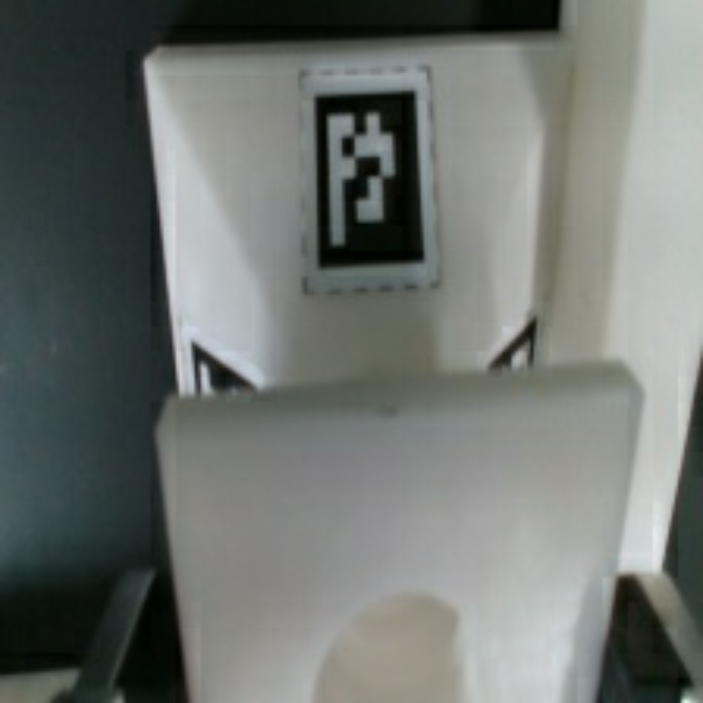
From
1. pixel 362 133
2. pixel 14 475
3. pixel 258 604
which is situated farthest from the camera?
pixel 14 475

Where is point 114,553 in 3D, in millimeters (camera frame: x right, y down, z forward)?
(-66, 32, 136)

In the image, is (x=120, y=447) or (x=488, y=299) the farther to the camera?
(x=120, y=447)

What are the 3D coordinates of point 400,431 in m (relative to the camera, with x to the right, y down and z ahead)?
(0.006, 0.006, 0.063)

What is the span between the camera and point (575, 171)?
0.106 m

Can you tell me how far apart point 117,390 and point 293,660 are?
77 millimetres

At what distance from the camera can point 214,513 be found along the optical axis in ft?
0.210

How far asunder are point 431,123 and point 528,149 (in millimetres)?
22

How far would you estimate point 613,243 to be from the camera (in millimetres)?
95

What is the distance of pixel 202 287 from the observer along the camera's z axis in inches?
3.58

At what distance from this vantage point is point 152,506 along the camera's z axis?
13.3 centimetres

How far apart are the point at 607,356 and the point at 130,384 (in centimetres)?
10.9

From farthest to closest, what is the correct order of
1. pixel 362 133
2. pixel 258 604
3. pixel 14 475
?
pixel 14 475
pixel 362 133
pixel 258 604

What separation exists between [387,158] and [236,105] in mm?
27

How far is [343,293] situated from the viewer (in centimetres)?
9.1

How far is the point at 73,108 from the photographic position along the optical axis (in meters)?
0.107

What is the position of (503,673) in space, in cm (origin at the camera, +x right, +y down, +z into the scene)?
(2.1, 2.7, 7.2)

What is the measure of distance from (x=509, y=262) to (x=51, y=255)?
0.102 metres

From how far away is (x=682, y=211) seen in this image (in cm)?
9.3

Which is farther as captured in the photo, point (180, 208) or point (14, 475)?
point (14, 475)

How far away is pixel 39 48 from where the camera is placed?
0.104m

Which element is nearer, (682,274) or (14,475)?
(682,274)
